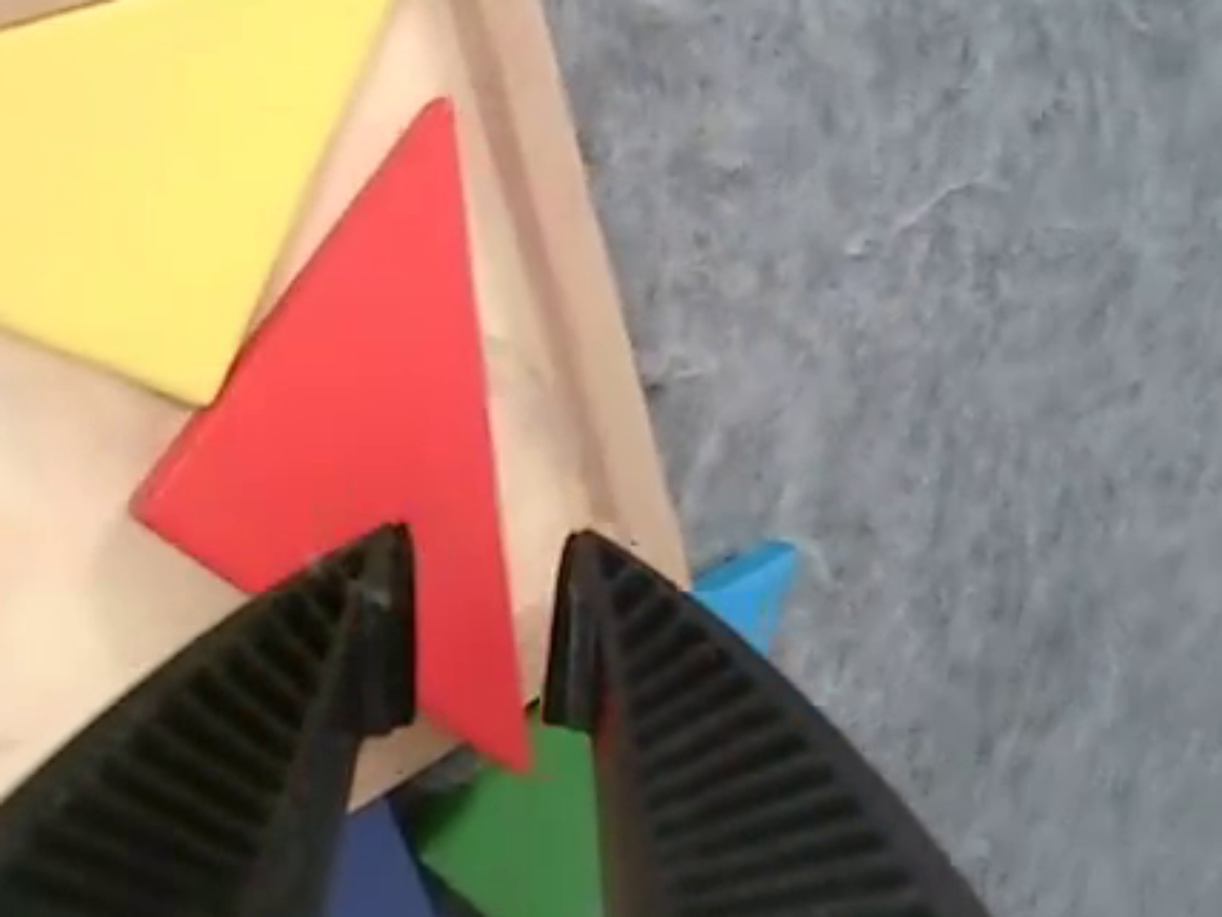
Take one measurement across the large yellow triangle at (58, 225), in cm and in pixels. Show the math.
Real size ~ 4.0 cm
Edges: (6, 30), (96, 364)
Size in the image = sqrt((96 - 6)**2 + (364 - 30)**2) = 346 px
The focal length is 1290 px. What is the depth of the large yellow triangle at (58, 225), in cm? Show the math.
Distance from the camera = focal length * real size / size in the image = 1290 * 4.0 / 346 = 14.9 cm
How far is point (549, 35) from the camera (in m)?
0.205
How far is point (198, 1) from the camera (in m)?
0.161
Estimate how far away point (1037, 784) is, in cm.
29.9
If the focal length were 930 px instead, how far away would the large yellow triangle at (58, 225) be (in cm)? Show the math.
Distance from the camera = focal length * real size / size in the image = 930 * 4.0 / 346 = 10.8 cm
